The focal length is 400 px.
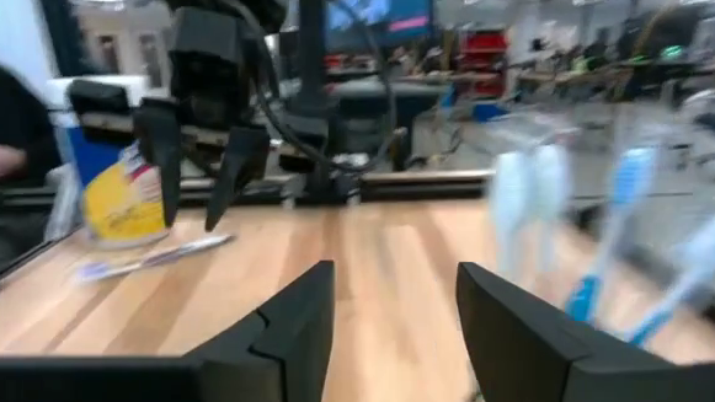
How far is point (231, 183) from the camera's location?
0.286m

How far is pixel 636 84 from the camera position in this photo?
4.500 m

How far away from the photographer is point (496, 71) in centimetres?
538.2

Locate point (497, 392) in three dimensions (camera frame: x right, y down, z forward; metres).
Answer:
(0.028, 0.039, 0.079)

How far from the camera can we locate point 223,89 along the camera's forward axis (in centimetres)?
29.9

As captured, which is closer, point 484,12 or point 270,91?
point 270,91

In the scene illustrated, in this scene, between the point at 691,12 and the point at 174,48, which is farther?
the point at 691,12

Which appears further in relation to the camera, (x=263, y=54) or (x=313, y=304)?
(x=263, y=54)

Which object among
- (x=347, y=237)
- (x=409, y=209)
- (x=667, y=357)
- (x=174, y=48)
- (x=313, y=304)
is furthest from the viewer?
(x=409, y=209)

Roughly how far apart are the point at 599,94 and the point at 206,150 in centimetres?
552.5

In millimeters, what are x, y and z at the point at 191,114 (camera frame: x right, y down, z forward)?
(-125, -64, 299)

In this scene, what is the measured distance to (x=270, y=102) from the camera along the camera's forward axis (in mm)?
309

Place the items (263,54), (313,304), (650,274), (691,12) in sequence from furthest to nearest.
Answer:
(691,12) > (650,274) > (263,54) > (313,304)

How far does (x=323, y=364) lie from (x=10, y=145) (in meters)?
1.477

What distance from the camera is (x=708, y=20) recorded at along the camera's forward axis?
13.583ft

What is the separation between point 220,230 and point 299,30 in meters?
0.311

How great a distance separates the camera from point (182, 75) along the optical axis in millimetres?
279

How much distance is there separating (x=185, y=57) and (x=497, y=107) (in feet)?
18.794

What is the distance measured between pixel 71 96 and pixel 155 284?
23.1 centimetres

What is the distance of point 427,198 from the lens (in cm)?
68.6

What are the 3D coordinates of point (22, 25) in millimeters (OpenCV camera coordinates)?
(-2737, -1437, 3261)

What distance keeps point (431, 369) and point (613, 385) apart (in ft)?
0.926

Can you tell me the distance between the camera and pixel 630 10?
461.6 centimetres
